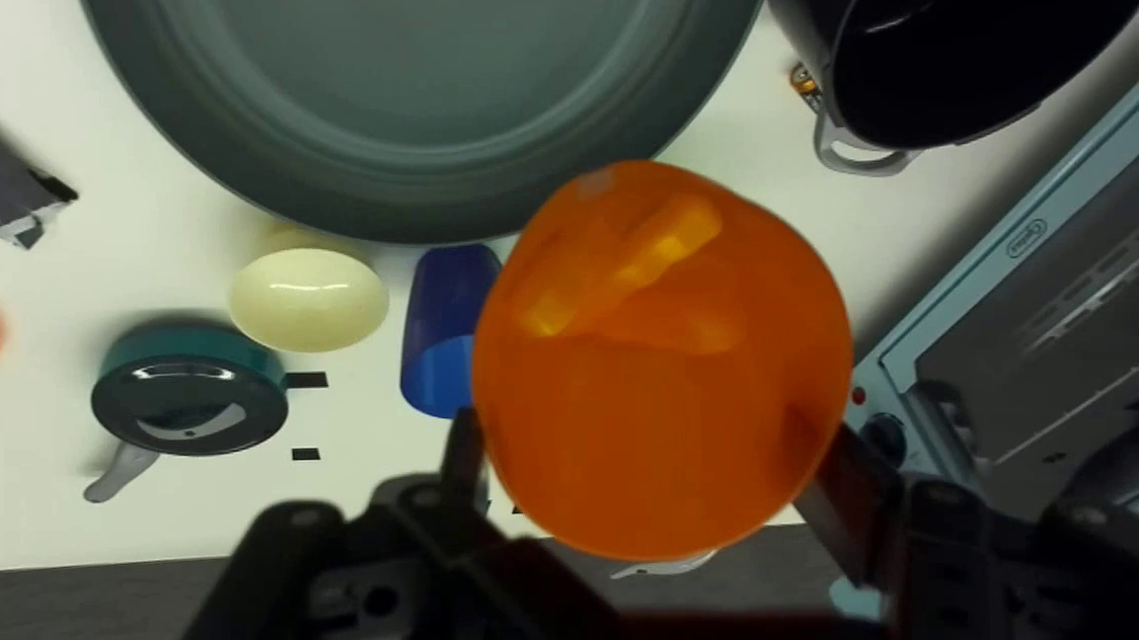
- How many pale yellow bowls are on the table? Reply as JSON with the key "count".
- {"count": 1}
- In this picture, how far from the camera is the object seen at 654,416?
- 16.3 centimetres
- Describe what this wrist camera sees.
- Dark gripper fingers hold a round orange item, possibly a bowl or cup, above a white tabletop. Around it are a large grey-green pan, a pale yellow bowl, a blue cup, a small teal pot with a lid and a dark pot. A light blue toaster oven stands at the right.
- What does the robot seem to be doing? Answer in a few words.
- Holding or moving an orange container
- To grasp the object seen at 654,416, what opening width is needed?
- 7.3 centimetres
